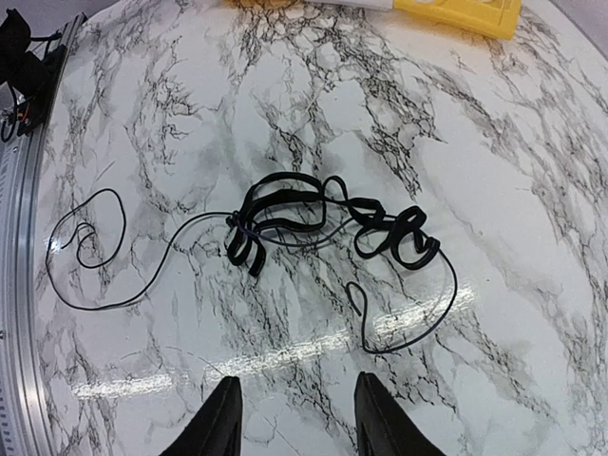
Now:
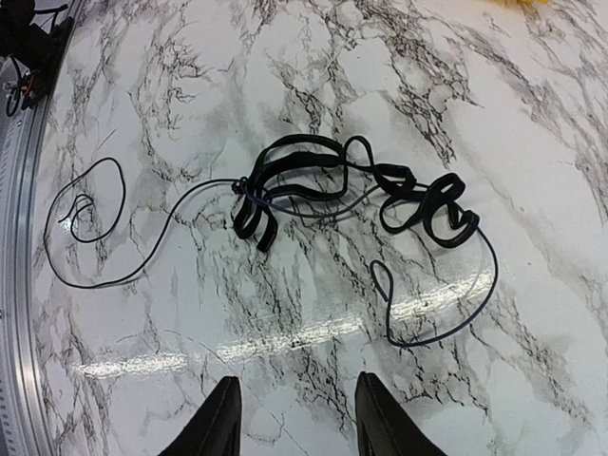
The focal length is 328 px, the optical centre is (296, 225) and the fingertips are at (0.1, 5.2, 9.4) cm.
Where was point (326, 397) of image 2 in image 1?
[312, 401]
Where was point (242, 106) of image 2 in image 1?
[232, 145]
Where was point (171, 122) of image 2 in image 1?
[166, 157]
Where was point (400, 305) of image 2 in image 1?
[373, 319]
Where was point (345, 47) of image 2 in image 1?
[324, 89]
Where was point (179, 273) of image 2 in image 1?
[178, 295]
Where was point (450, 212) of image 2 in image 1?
[415, 238]
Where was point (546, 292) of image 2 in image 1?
[504, 304]
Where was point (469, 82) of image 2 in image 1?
[435, 119]
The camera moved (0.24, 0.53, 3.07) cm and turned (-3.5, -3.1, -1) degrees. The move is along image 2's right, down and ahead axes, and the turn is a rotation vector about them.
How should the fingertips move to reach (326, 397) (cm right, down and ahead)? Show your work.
In image 1: (312, 401)
Lens distortion: too large to triangulate
Estimated depth ≈ 17.0 cm
Right of the camera ≈ 1.7 cm
Down from the camera ≈ 9.9 cm
From the fingertips = (right, down, depth) - fingertips = (1.7, 9.9, 17.0) - (0.1, 5.2, 9.4) = (1.6, 4.7, 7.6) cm
Between the fingers? no
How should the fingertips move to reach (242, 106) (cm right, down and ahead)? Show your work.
In image 1: (232, 145)
Lens distortion: too large to triangulate
Estimated depth ≈ 23.8 cm
Right of the camera ≈ -4.1 cm
Down from the camera ≈ -9.1 cm
From the fingertips = (right, down, depth) - fingertips = (-4.1, -9.1, 23.8) - (0.1, 5.2, 9.4) = (-4.2, -14.3, 14.4) cm
Between the fingers? no
